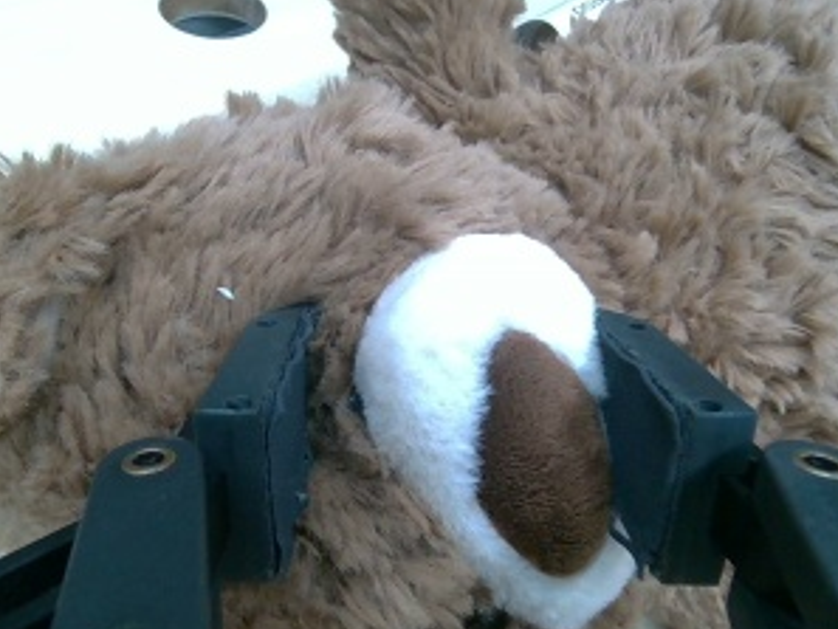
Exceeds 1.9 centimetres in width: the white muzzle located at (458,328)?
yes
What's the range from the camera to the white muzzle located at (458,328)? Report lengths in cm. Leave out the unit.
9.5
